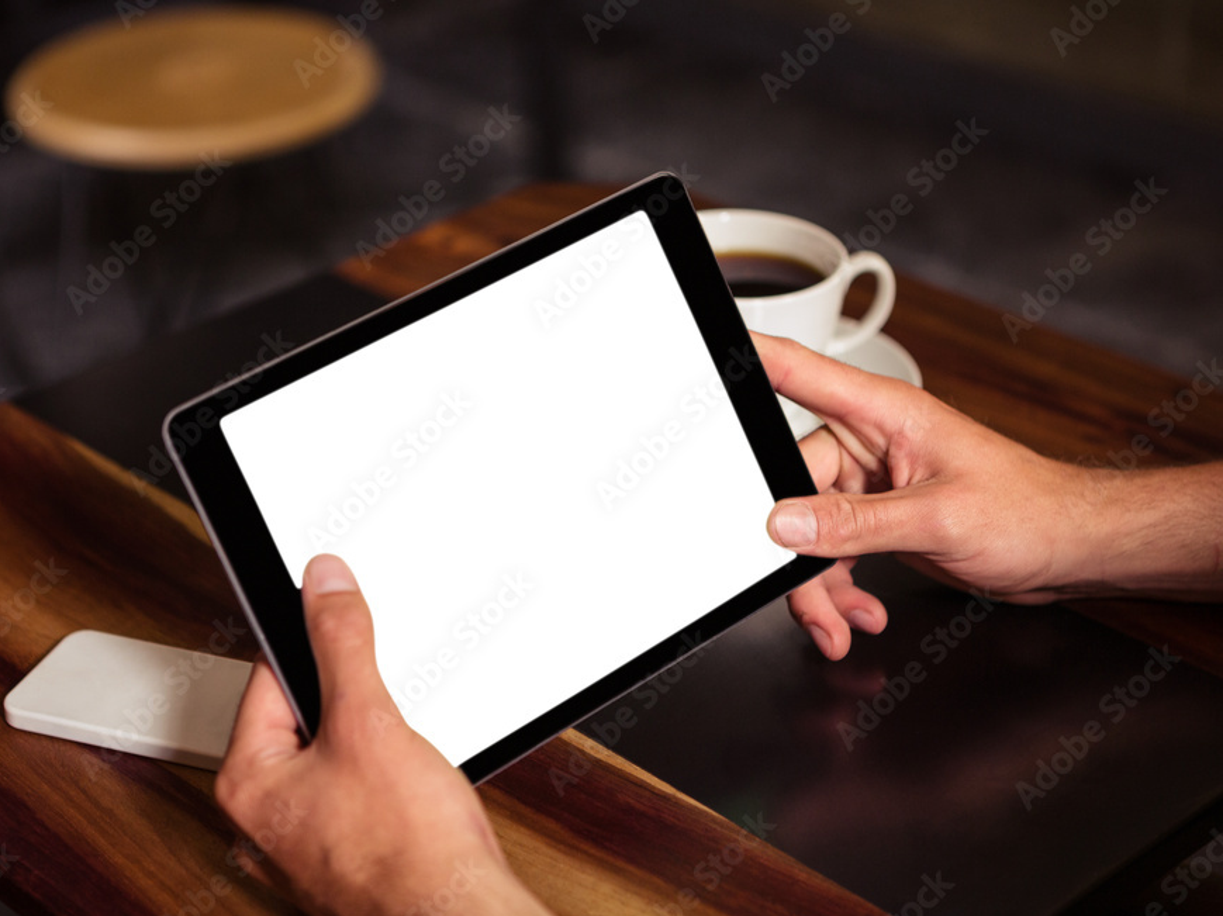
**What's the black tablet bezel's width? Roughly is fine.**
About 19 cm.

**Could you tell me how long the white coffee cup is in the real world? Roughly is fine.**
About 11 cm.

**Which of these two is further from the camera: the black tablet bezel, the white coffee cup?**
The white coffee cup.

